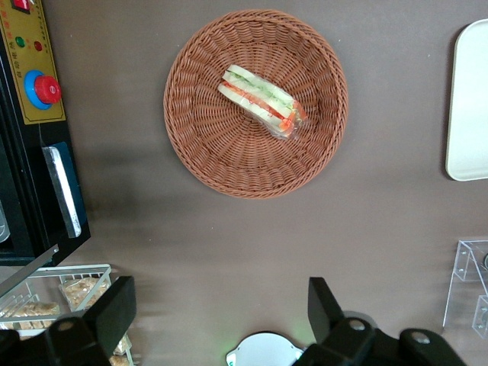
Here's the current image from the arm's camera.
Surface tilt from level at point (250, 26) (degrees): 60
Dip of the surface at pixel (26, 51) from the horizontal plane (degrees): 89
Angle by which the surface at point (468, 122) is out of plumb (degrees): 89
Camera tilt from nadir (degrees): 19
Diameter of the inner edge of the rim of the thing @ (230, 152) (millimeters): 274
